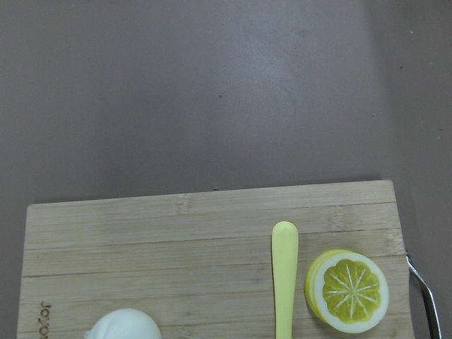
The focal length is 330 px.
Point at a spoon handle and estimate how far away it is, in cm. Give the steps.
Location: (284, 234)
Edges: (273, 280), (295, 280)
Apparent size = 295 - 273 = 22 px
True size ≈ 1.8 cm
Depth = focal length * true size / apparent size = 330 * 1.8 / 22 = 27.0 cm
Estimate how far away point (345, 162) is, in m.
0.309
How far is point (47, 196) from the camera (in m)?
0.315
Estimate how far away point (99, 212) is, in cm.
29.6
